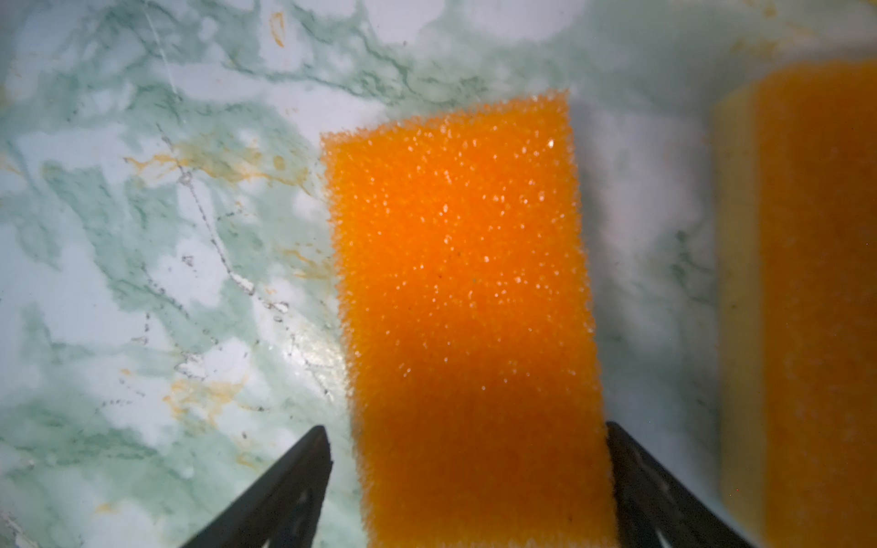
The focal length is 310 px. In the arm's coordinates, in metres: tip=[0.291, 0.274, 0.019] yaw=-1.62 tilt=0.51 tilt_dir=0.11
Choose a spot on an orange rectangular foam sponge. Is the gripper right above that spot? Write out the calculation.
Orange rectangular foam sponge: at (473, 370)
Spot straight below the gripper: (455, 443)
Offset right in the image ≈ 0.006 m
Offset up in the image ≈ 0.025 m
Image right, in the arm's axes = (cos(yaw), sin(yaw)) = (cos(-1.62), sin(-1.62)) = (-0.049, -0.999)
Image up, in the arm's axes = (-sin(yaw), cos(yaw)) = (0.999, -0.049)
Move = offset right * image right + offset up * image up = 0.006 * (-0.049, -0.999) + 0.025 * (0.999, -0.049) = (0.025, -0.007) m
New position = tip + move = (0.291, 0.274) + (0.025, -0.007) = (0.316, 0.267) m
Length of the move = sqrt(0.025^2 + (-0.007)^2) = 0.026 m
Lined up (within 0.02 m)? 0.026 >= 0.02, so no
